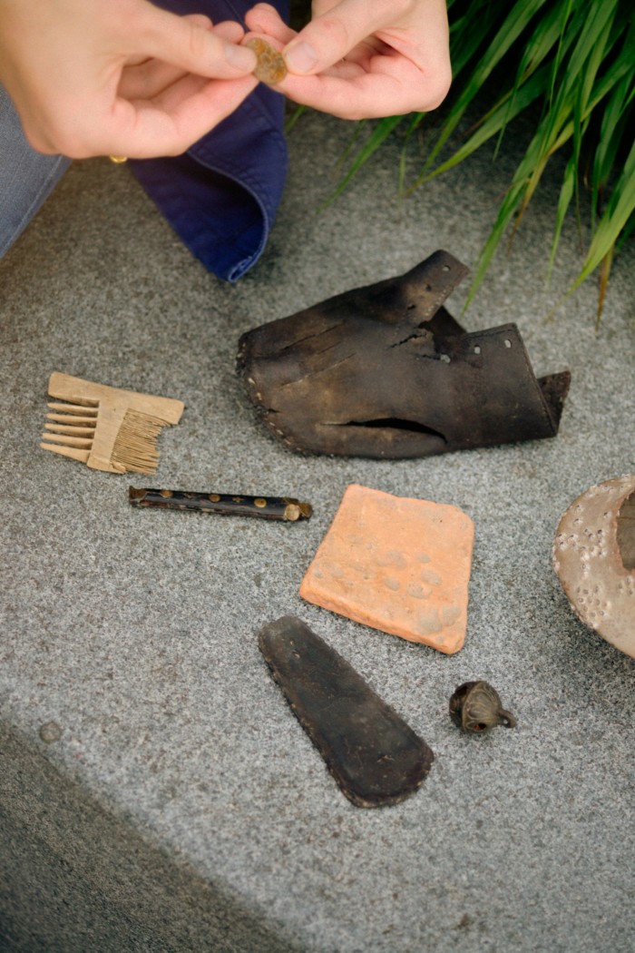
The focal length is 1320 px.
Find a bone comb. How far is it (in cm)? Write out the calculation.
Position in the image: (107, 425)
Endpoints: (47, 414), (175, 423)
Size in pixels = sqrt((175 - 47)**2 + (423 - 414)**2) = 128 px
True size ~ 8.0 cm
Depth = focal length * true size / size in pixels = 1320 * 8.0 / 128 = 82.5 cm
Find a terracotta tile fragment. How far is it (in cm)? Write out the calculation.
Position in the image: (395, 566)
Endpoints: (327, 534), (465, 601)
Size in pixels = sqrt((465 - 327)**2 + (601 - 534)**2) = 153 px
True size ~ 9.1 cm
Depth = focal length * true size / size in pixels = 1320 * 9.1 / 153 = 78.5 cm
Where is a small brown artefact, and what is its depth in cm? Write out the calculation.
Position in the image: (478, 707)
Endpoints: (451, 698), (515, 722)
Size in pixels = sqrt((515 - 451)**2 + (722 - 698)**2) = 68 px
True size ~ 3.8 cm
Depth = focal length * true size / size in pixels = 1320 * 3.8 / 68 = 73.8 cm
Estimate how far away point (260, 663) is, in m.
0.753
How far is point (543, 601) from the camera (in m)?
0.799
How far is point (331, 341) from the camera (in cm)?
81.5
